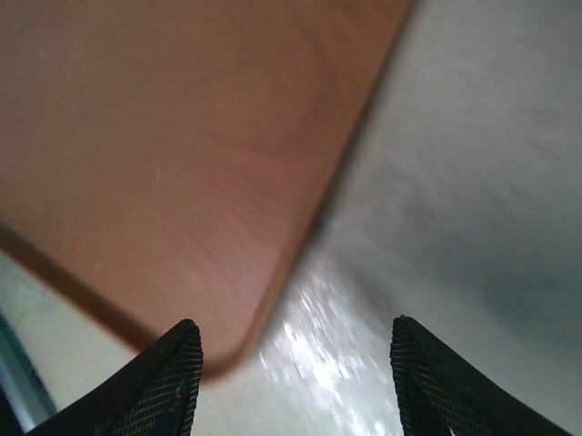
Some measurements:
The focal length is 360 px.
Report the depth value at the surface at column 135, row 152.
Approximately 19.2 cm
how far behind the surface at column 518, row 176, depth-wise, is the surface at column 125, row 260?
Approximately 6.1 cm
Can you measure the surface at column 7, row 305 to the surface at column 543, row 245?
Approximately 28.6 cm
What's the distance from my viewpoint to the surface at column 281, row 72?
Approximately 16.4 cm
